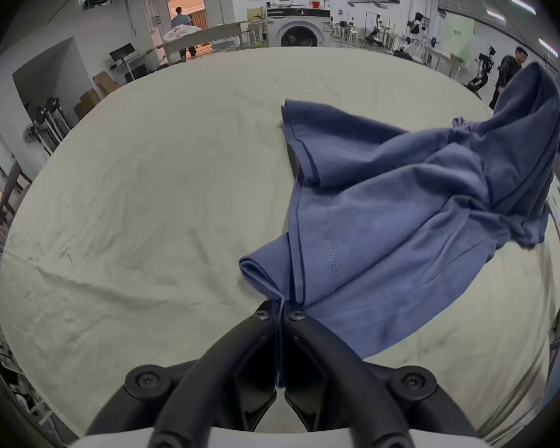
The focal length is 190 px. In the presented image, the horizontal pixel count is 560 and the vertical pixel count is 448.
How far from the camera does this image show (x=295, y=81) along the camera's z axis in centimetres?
31.8

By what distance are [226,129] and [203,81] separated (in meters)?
0.298

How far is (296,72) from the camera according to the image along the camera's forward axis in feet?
1.161

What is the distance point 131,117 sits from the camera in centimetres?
31.5

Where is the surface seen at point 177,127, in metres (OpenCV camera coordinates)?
(-0.162, -0.151, 0.247)

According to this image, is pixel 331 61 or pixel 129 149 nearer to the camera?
pixel 129 149

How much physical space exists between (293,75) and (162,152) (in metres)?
0.325

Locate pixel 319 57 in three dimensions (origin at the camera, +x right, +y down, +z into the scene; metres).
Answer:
(0.126, -0.528, 0.441)

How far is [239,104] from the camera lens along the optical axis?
26.8 cm

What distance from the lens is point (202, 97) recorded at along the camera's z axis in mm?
304

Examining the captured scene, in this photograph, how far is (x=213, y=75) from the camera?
384 millimetres

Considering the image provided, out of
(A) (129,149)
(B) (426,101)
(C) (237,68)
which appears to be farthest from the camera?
(C) (237,68)

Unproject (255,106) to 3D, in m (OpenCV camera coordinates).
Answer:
(-0.039, -0.185, 0.260)

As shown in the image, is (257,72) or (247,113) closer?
(247,113)

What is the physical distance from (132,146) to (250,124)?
210 mm

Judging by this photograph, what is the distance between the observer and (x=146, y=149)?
0.227m

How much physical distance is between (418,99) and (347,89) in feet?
0.641

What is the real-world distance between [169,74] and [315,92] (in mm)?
607

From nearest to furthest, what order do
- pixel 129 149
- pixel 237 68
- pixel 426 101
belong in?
pixel 129 149
pixel 426 101
pixel 237 68

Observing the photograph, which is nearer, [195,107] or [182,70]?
[195,107]

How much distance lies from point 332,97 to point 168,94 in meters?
0.397

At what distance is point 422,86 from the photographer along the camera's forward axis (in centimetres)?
36.6

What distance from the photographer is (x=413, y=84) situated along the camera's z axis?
1.196 feet
